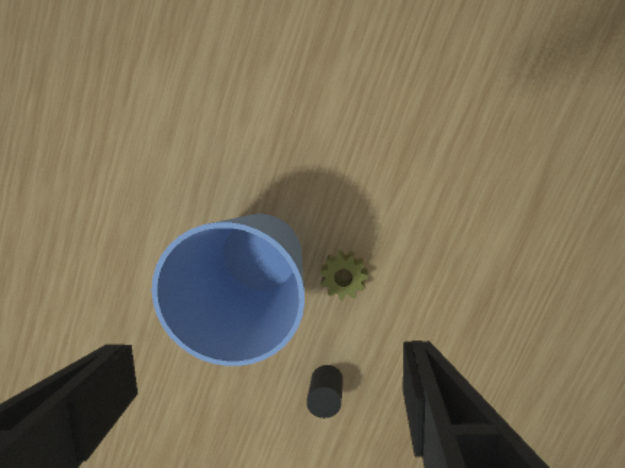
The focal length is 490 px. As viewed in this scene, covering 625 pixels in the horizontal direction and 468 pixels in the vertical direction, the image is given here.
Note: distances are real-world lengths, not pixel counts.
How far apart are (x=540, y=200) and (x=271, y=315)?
0.21 m

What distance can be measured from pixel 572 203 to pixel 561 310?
83 millimetres

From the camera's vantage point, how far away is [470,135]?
1.086ft

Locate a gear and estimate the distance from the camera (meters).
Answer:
[341,284], 0.355 meters

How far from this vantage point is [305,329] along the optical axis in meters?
0.38

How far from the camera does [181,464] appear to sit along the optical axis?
416 millimetres

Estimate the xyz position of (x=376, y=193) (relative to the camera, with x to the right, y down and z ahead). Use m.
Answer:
(0.046, -0.029, 0.347)

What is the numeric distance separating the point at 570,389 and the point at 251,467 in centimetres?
26.8

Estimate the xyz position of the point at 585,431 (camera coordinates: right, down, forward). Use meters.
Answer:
(0.221, 0.160, 0.374)

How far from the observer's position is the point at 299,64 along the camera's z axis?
1.092ft

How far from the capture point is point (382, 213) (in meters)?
0.35

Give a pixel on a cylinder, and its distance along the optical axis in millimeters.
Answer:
(325, 391), 351 millimeters

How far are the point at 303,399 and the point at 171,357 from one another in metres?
0.11

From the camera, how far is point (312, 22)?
0.33 metres

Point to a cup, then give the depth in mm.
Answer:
(231, 289), 356 mm

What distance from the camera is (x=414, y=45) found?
322mm

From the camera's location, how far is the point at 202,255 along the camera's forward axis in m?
0.33
